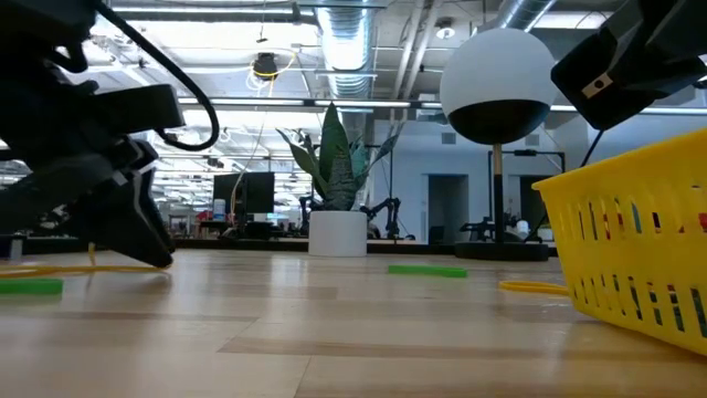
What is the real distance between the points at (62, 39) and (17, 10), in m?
0.029
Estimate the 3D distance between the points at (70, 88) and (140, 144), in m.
0.087
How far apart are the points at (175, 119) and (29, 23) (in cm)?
9.4
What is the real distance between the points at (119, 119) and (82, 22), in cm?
6.7
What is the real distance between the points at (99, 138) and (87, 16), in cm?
8.1
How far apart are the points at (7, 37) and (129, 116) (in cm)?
7.3
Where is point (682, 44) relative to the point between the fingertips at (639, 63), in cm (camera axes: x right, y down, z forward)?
0.9, -0.4, -1.1
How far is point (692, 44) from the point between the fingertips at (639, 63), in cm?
1.8
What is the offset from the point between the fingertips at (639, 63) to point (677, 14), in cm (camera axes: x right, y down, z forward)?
0.9, -1.7, -0.9
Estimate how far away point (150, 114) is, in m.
0.260
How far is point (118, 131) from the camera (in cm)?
25.5
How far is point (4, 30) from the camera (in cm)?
19.2
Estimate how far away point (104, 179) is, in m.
0.201
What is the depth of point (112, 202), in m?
0.241
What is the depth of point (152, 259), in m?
0.283
